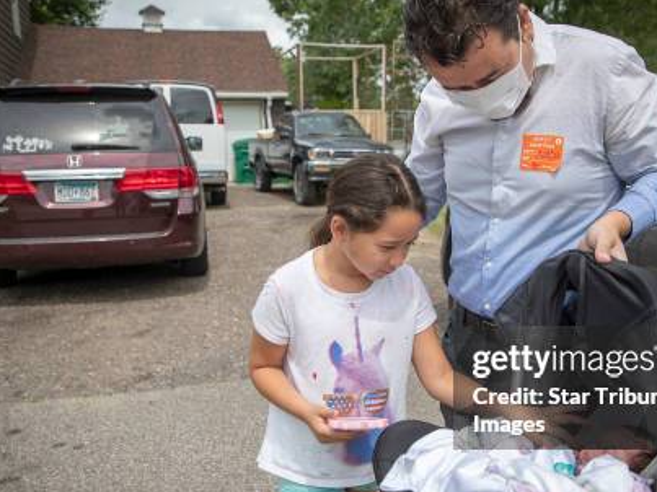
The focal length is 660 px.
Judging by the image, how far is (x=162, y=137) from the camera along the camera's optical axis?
592cm

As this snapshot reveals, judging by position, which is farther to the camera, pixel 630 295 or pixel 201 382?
pixel 201 382

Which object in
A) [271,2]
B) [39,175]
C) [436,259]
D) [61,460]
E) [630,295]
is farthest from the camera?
[271,2]

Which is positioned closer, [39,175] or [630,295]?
[630,295]

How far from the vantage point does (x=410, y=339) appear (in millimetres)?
1686

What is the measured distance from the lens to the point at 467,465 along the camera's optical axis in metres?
1.10

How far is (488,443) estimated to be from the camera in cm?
124

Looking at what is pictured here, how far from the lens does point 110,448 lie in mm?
3310

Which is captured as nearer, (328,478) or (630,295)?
(630,295)

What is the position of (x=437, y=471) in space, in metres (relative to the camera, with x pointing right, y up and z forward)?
(0.19, -0.40, 1.14)

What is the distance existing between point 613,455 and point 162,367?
364cm

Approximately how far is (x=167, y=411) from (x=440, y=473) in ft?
9.43

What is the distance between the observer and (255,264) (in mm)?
7310

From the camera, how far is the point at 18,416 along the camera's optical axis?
3699 millimetres

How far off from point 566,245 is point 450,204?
1.25 ft

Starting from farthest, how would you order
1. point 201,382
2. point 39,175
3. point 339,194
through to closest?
point 39,175, point 201,382, point 339,194

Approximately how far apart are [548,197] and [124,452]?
8.27 feet

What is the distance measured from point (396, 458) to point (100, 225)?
4.81 m

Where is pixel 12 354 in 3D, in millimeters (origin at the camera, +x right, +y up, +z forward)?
(-2164, -748, 4624)

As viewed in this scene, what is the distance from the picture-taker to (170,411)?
3.73 meters

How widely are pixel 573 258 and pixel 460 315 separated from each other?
61 centimetres

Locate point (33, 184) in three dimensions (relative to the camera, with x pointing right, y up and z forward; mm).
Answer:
(-2348, 482, 5436)

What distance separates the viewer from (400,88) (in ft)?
94.8
